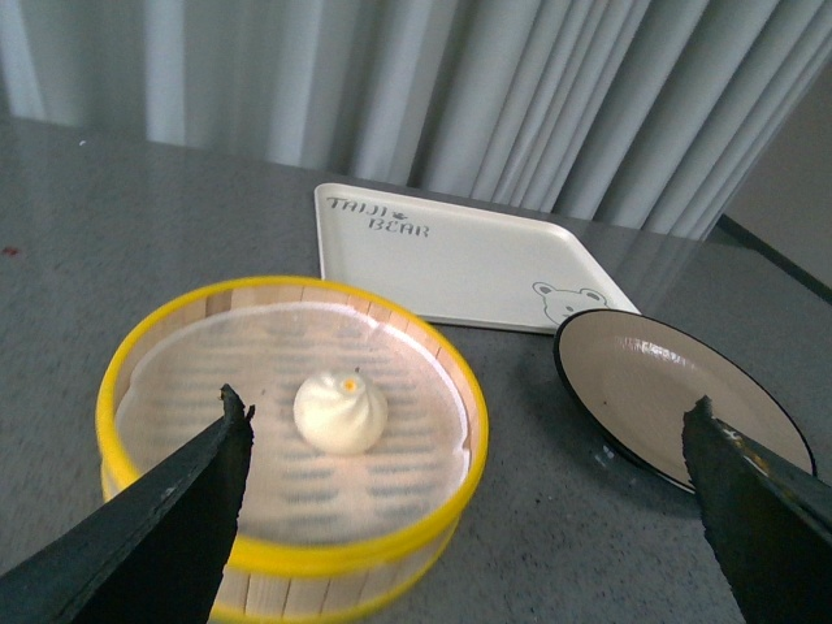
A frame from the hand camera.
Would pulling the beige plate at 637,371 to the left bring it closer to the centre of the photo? Yes.
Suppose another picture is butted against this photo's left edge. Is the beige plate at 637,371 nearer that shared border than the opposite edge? No.
